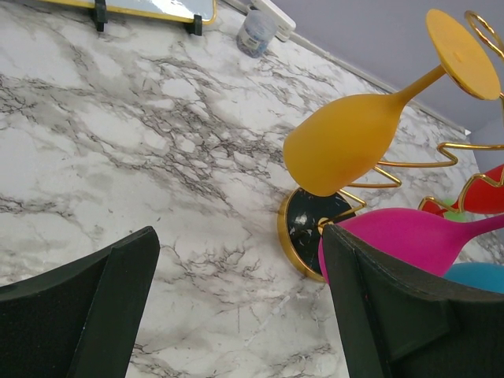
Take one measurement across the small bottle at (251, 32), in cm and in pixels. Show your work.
Actual size ≈ 5.5 cm
Edge pixels: (241, 27), (269, 41)
Apparent size = √((269 − 241)² + (41 − 27)²) = 31 px
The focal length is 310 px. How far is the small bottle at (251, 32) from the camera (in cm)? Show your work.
Depth = focal length × actual size / apparent size = 310 × 5.5 / 31 = 55.0 cm
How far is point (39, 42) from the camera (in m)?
0.390
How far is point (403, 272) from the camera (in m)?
0.086
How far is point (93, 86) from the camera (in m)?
0.401
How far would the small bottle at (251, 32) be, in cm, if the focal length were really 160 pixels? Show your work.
Depth = focal length × actual size / apparent size = 160 × 5.5 / 31 = 28.4 cm
